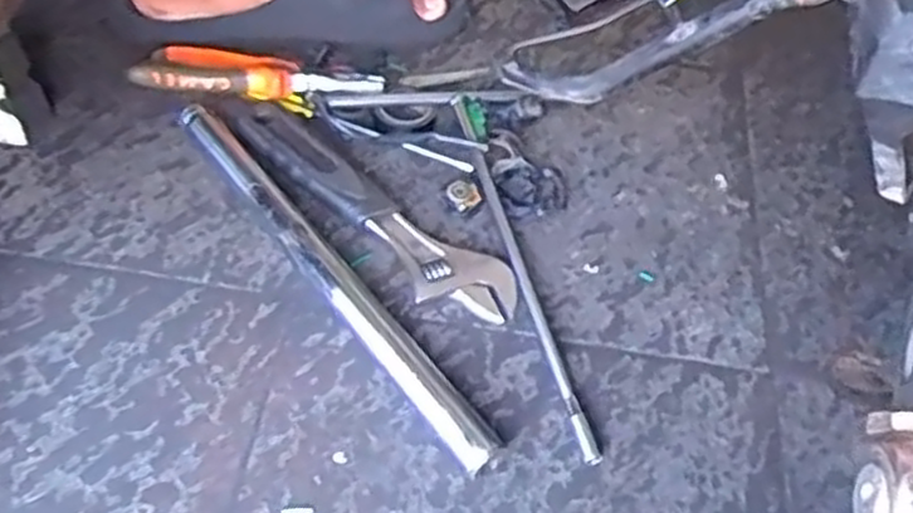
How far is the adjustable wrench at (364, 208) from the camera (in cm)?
59.6
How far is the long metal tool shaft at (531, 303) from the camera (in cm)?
57.9
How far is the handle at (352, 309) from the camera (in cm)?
55.9
